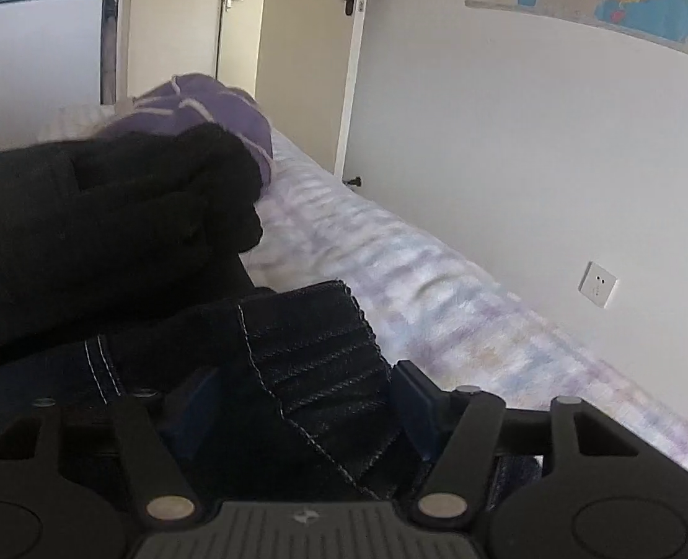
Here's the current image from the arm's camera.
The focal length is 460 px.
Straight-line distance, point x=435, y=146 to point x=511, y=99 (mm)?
Around 355 mm.

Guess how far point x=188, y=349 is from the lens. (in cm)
Around 13.3 cm.

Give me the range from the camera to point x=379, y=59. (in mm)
Around 1616 mm.

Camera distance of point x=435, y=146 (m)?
Around 1.488 m.

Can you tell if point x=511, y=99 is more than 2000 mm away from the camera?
No.

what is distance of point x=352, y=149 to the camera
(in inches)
Around 75.0 in.

